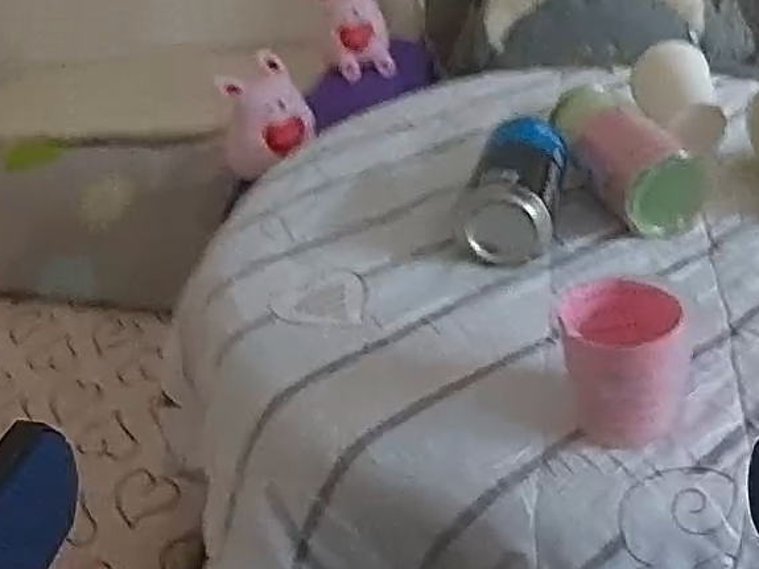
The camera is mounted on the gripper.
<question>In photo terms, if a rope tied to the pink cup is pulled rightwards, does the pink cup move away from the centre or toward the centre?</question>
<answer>away from the centre</answer>
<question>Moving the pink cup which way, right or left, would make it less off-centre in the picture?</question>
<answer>left</answer>
